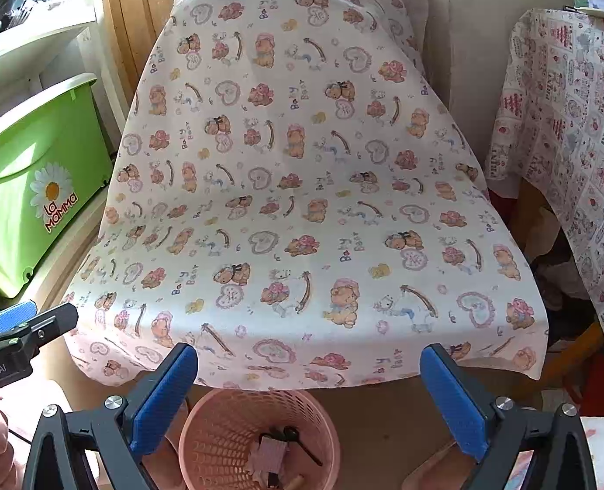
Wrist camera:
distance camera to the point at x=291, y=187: 35.7 cm
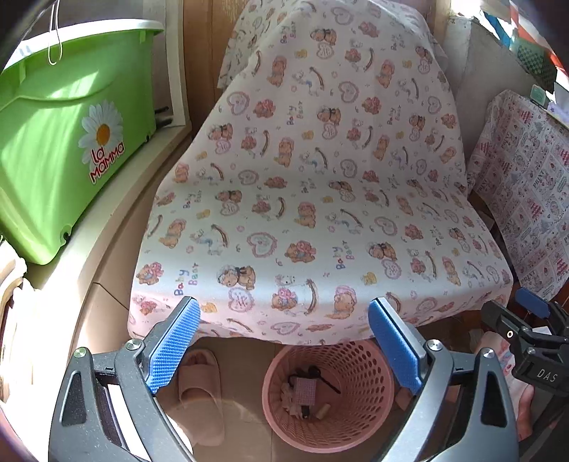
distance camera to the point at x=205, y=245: 23.8 cm
